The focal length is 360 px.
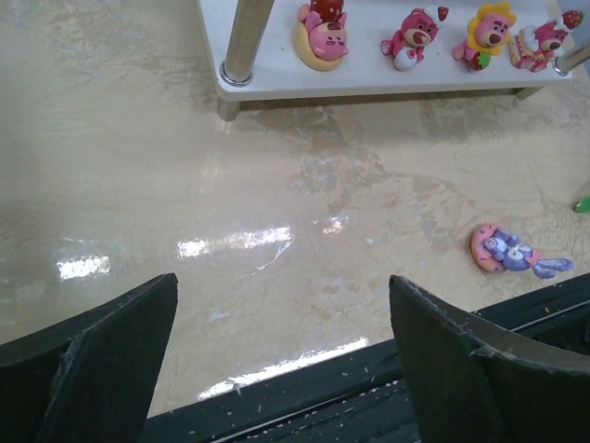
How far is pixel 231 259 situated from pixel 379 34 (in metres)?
0.296

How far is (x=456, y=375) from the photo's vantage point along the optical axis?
84mm

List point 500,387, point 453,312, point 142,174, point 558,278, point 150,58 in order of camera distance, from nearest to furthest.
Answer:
point 500,387, point 453,312, point 142,174, point 150,58, point 558,278

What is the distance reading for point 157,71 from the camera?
382 mm

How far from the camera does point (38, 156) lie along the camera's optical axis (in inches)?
12.87

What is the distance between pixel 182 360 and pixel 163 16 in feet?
1.184

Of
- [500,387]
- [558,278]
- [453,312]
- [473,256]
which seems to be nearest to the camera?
[500,387]

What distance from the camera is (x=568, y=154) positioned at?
1.834 ft

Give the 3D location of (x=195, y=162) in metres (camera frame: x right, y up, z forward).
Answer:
(-0.101, 0.059, 0.371)

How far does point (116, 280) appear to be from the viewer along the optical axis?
1.055 feet

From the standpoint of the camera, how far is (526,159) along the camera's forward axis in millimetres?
524

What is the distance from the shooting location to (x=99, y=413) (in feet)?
0.299

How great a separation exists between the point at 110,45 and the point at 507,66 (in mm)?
471

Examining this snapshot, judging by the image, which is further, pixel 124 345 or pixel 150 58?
pixel 150 58

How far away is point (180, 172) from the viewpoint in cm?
36.3

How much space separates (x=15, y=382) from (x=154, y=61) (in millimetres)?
388

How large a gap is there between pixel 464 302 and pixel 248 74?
1.152ft

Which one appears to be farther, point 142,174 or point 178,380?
point 142,174

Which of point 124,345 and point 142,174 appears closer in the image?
point 124,345

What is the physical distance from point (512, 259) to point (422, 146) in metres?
0.174

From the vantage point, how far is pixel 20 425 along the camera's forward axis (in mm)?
66

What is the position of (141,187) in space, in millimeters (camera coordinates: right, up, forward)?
(-146, 32, 348)

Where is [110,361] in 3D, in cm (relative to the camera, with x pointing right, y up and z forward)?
(-4.9, -3.7, 9.6)
